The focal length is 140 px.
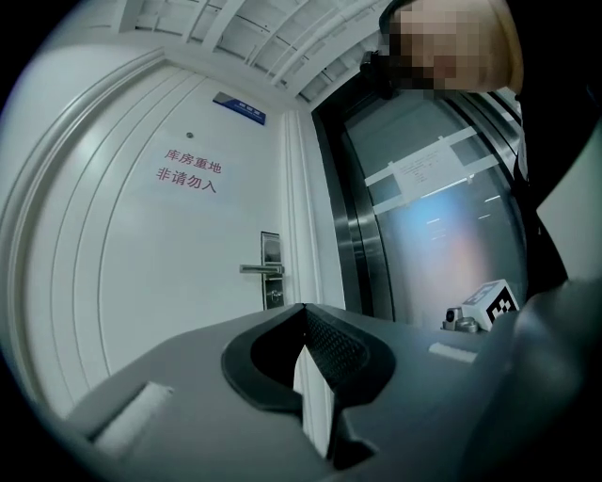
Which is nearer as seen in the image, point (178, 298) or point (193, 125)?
point (178, 298)

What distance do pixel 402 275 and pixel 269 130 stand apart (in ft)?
3.267

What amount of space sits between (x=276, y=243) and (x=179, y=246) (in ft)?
0.951

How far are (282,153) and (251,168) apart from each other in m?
0.223

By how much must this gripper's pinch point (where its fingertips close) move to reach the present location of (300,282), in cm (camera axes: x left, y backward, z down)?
(1.7, -35.1, 9.4)

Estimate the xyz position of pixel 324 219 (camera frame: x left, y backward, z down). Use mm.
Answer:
(-105, -673, -91)

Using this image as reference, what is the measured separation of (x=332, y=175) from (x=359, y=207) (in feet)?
0.825

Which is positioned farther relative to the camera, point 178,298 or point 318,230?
point 318,230

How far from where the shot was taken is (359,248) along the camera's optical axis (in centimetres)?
68.7

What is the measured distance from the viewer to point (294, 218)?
1.758ft

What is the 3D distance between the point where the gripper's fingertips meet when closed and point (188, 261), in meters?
0.341

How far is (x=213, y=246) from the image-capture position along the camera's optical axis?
345 mm

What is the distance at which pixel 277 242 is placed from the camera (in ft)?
1.593

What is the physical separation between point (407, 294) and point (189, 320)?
2.599 ft

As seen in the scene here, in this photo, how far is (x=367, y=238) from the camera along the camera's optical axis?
0.719 m

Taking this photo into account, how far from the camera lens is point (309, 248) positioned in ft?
1.713

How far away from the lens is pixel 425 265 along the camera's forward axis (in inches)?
19.76

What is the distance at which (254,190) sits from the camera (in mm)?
487

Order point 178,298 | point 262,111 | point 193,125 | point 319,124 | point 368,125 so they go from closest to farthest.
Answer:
point 178,298 → point 193,125 → point 262,111 → point 368,125 → point 319,124

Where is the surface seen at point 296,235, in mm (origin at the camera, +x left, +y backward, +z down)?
(23, -516, -11)

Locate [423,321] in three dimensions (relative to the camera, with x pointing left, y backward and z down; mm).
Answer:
(-527, -455, 362)

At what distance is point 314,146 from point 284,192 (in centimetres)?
56.7

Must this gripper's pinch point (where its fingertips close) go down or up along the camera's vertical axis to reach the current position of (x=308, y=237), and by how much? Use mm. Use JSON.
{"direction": "up", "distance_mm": 57}

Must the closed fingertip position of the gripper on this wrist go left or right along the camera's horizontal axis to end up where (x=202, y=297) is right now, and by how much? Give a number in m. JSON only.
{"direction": "left", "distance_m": 0.253}

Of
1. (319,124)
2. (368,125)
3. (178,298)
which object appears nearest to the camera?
(178,298)

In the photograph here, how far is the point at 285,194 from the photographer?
560mm

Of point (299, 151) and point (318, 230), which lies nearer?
point (318, 230)
